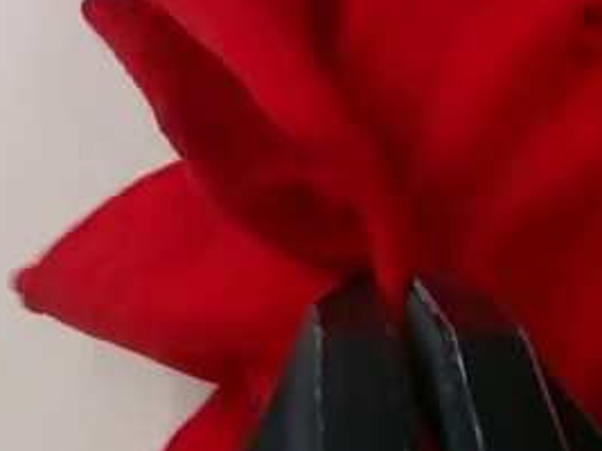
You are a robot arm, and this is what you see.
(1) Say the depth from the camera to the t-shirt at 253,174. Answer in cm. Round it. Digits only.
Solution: 12
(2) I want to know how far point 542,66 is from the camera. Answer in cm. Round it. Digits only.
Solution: 11
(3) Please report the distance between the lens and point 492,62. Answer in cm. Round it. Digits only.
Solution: 12
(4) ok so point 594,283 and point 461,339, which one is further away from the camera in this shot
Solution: point 594,283
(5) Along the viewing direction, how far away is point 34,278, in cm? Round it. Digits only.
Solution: 17
